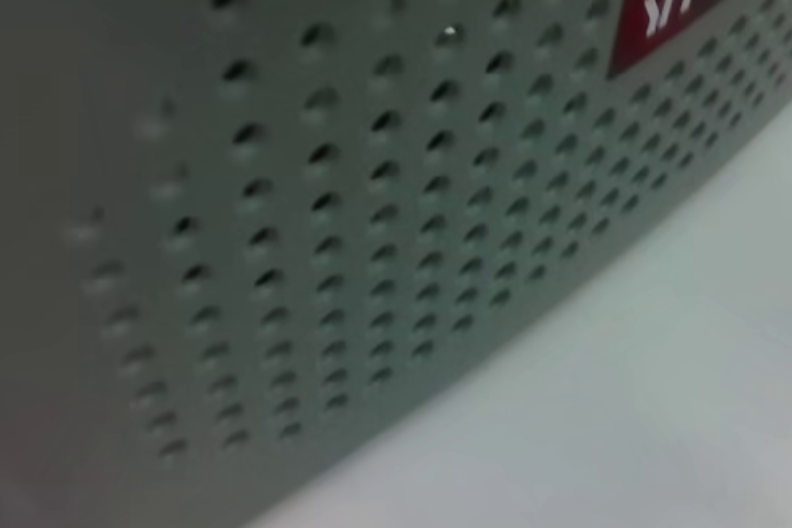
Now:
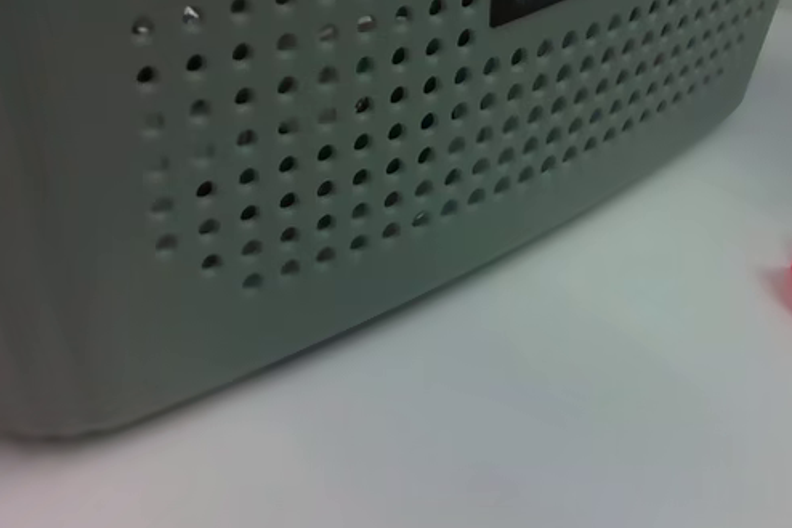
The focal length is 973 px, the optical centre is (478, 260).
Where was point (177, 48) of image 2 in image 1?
[163, 271]
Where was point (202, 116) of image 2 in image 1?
[209, 321]
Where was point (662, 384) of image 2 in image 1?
[790, 460]
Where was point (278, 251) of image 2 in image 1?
[318, 396]
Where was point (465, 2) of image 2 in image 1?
[579, 65]
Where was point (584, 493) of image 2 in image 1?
out of view
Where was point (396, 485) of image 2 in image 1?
out of view
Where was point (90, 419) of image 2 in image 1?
out of view
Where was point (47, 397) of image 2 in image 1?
out of view
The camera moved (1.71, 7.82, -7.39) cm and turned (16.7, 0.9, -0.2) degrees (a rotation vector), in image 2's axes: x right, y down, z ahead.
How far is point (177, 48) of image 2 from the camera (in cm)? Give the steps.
Same point in image 1: (163, 271)
Lens distortion: small
Corrected for the turn = (163, 271) rotated by (-16.7, -0.9, 0.2) degrees = (130, 564)
Shift in y = 564 - 48 = 516 px
Pixels from centre = 564 - 260 = 304 px
Depth = (focal length · move down - pixels from centre · move ahead) / shift = (973 · 7.82 - 304 · (-7.39)) / 516 = (7608.86 - (-2246.56)) / 516 = 9855.42 / 516 = 19.1 cm
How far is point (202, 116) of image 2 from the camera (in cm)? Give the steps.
Same point in image 1: (209, 321)
Lens distortion: small
Corrected for the turn = (209, 321) rotated by (-16.7, -0.9, 0.2) degrees = (174, 620)
Shift in y = 620 - 116 = 504 px
Pixels from centre = 620 - 260 = 360 px
Depth = (focal length · move down - pixels from centre · move ahead) / shift = (973 · 7.82 - 360 · (-7.39)) / 504 = (7608.86 - (-2660.4)) / 504 = 10269.26 / 504 = 20.4 cm
